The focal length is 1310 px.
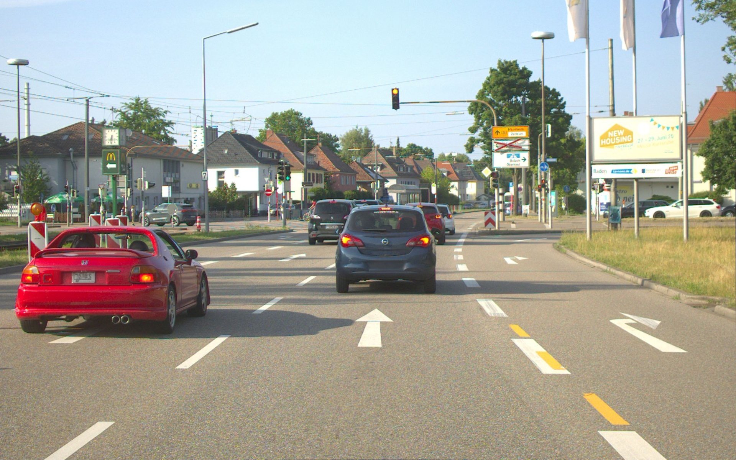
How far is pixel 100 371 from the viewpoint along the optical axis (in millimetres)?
11628

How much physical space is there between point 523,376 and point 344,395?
6.65 ft

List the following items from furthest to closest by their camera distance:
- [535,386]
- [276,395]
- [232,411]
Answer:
[535,386], [276,395], [232,411]

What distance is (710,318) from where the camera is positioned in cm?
1785

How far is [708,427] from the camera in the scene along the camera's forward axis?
9.01 meters

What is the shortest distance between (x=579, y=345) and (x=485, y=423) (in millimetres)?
5223

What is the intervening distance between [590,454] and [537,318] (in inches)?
367

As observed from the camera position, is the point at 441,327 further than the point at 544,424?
Yes

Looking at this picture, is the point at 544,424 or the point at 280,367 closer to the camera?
the point at 544,424

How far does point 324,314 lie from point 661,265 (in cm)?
1324

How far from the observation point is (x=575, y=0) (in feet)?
147

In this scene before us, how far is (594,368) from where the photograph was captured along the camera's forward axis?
40.1 feet

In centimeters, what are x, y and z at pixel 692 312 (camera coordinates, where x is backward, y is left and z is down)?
(-1865, -464, 124)

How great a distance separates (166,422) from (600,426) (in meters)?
2.97

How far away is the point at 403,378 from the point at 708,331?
604cm

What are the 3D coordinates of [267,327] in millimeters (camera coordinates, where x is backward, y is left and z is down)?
(-15667, 1168, 1217)

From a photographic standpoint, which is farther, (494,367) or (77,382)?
(494,367)

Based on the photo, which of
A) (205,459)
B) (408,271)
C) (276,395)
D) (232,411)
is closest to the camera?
(205,459)

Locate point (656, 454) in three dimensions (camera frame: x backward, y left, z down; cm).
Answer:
(-795, -176, 138)

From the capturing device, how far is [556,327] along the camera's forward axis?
1613 cm

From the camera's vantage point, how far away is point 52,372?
1144cm

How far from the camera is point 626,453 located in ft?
26.1

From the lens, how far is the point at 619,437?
8.53m
